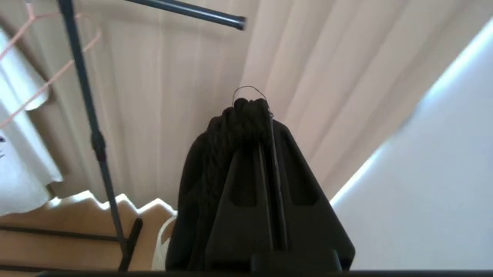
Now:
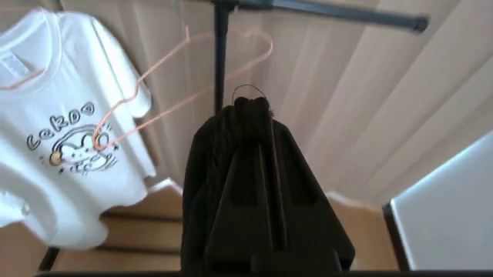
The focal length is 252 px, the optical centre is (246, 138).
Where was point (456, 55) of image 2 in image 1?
[331, 69]
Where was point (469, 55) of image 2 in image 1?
[342, 70]
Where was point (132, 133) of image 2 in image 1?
[27, 128]
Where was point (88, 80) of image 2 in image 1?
out of view
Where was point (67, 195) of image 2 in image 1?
out of view
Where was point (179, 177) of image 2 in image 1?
[96, 187]
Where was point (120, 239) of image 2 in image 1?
[17, 256]
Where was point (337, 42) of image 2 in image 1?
[228, 51]
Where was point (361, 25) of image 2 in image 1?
[245, 36]
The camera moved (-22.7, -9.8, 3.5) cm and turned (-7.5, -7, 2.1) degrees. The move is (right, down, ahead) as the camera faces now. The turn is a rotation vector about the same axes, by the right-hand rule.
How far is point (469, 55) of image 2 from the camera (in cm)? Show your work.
Match in image 1: (342, 70)
Lens distortion: small
With the camera's turn undone = (342, 70) rotated by (7.5, 7, -2.1) degrees = (381, 23)
Shift in x = 381 - 469 = -88 px
Pixels from centre = 381 - 246 = 135 px
Depth = (focal length × move right - pixels from centre × move ahead) / shift = (252 × (-22.7) - 135 × 3.5) / (-88) = (-5720.4 - 472.5) / (-88) = -6192.9 / (-88) = 70.4 cm
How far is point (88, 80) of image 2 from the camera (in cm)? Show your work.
Match in image 1: out of view, so can't triangulate
Depth by eye ≈ 62.4 cm
